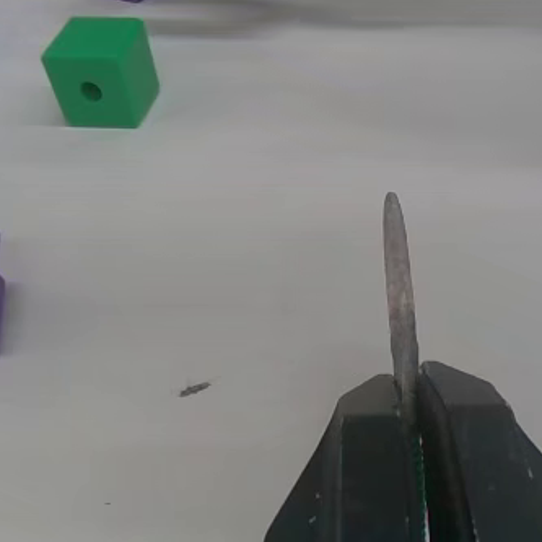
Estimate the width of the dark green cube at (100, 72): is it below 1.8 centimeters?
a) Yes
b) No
b
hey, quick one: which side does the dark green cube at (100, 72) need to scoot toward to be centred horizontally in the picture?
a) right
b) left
a
